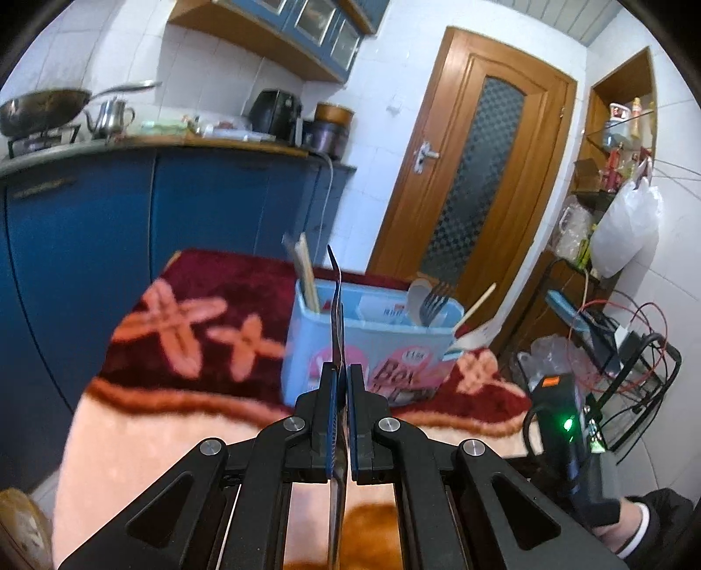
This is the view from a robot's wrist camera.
the point at (x=412, y=197) → the point at (x=544, y=174) length (cm) = 81.0
the point at (x=517, y=436) camera depth (cm) = 27.2
the point at (x=526, y=251) depth (from camera) (cm) = 128.6
